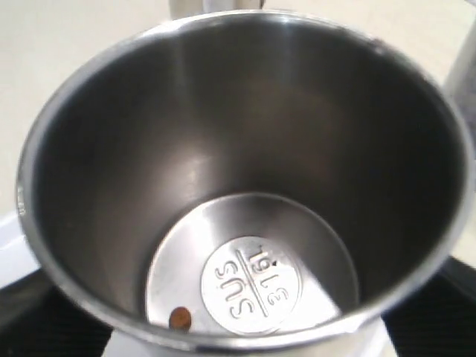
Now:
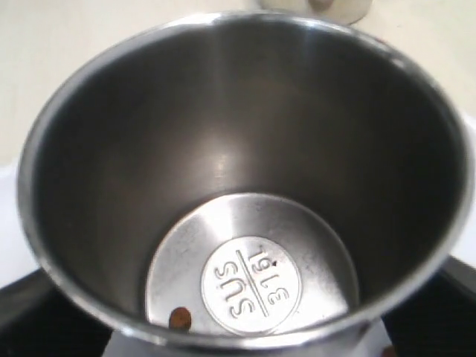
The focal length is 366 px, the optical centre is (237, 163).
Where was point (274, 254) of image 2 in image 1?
moved
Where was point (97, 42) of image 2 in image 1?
hidden
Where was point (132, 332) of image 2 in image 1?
on the gripper
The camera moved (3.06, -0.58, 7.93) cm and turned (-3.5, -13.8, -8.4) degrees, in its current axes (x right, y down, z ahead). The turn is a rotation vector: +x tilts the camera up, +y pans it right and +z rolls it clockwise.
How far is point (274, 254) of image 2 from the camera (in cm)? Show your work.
Same point in image 1: it moved, so can't triangulate
Depth by eye ≈ 9.2 cm
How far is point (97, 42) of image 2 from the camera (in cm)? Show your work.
Same point in image 1: hidden, so can't triangulate
Depth by eye ≈ 23.3 cm
